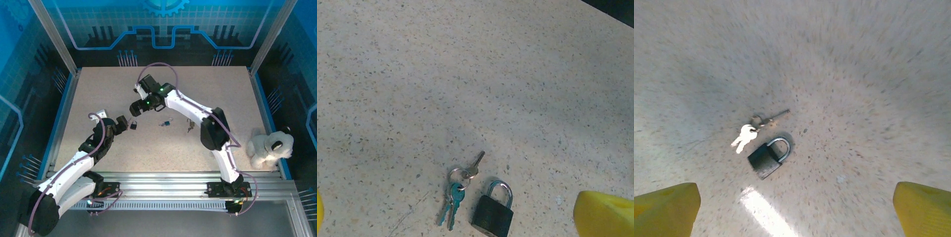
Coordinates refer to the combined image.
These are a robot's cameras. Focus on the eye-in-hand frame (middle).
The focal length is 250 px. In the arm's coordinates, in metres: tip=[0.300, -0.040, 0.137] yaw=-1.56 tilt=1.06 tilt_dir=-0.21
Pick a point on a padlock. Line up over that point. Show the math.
Padlock: at (492, 211)
Spot straight below the gripper: (388, 234)
Error right in the image: about 0.085 m
Error up in the image: about 0.020 m
Image right, in the arm's axes = (cos(yaw), sin(yaw)) = (cos(-1.56), sin(-1.56)) = (0.011, -1.000)
Image up, in the arm's axes = (-sin(yaw), cos(yaw)) = (1.000, 0.011)
Move = error right * image right + error up * image up = 0.085 * (0.011, -1.000) + 0.020 * (1.000, 0.011) = (0.021, -0.085) m
Goal = tip + move = (0.300, -0.040) + (0.021, -0.085) = (0.321, -0.125) m
Length of the move = sqrt(0.021^2 + (-0.085)^2) = 0.088 m
Lined up already (within 0.02 m)? 0.088 >= 0.02, so no
